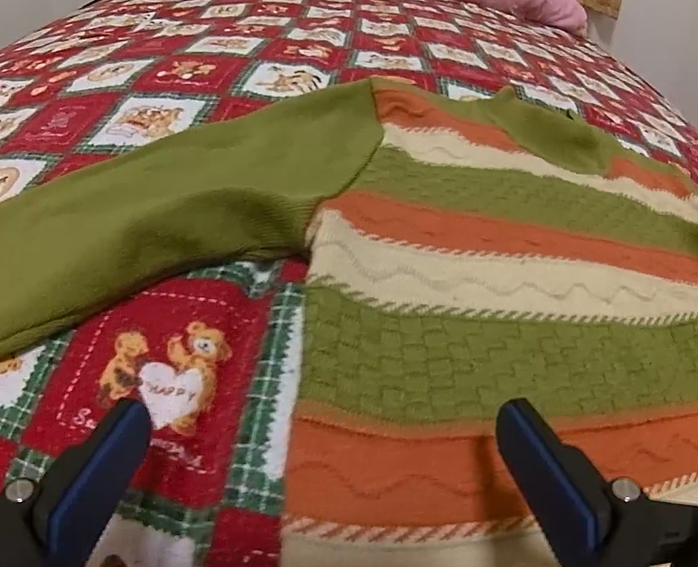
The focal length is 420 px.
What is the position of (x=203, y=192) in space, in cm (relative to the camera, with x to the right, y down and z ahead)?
(-6.5, -4.1, 17.6)

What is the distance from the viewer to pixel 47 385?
0.417ft

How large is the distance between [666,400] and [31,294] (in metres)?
0.283

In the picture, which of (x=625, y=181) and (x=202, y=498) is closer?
(x=202, y=498)

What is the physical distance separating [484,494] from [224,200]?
15.7 cm

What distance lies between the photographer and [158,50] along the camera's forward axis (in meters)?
0.377

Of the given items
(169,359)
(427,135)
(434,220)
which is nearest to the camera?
(169,359)

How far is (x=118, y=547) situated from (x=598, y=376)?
18.7cm

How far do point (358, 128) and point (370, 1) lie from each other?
0.685 metres

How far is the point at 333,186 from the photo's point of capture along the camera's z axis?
8.27 inches

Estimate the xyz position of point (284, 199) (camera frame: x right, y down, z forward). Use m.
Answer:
(-0.029, -0.038, 0.183)

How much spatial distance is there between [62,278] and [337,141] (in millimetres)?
176

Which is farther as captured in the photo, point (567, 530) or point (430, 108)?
point (430, 108)

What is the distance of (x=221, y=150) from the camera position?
236 millimetres

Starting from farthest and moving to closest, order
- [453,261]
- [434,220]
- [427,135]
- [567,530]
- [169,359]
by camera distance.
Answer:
[427,135]
[434,220]
[453,261]
[169,359]
[567,530]

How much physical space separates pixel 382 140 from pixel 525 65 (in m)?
0.435

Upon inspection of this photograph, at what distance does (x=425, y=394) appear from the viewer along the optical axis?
0.135 metres

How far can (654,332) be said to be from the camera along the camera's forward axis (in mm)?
166

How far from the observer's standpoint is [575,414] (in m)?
0.134

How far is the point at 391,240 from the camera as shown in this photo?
7.30 inches

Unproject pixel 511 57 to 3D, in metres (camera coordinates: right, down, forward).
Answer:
(0.254, -0.343, 0.532)

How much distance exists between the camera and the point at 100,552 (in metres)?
0.092

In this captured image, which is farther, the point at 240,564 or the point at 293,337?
the point at 293,337
